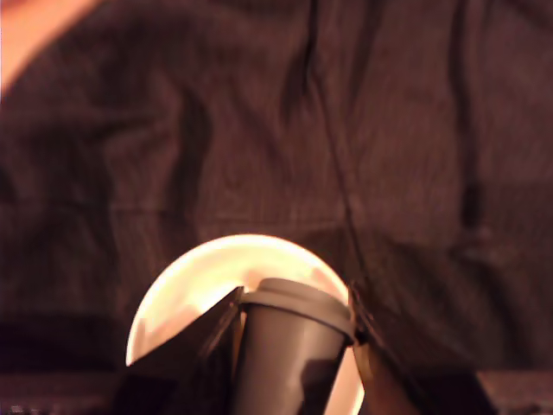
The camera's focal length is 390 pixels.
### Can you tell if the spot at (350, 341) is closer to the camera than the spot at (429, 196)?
Yes.

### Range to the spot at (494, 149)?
9 inches.

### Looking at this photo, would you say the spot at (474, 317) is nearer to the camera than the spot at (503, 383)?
No.

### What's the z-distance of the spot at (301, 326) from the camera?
4 inches.

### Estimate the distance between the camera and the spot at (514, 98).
10 inches.

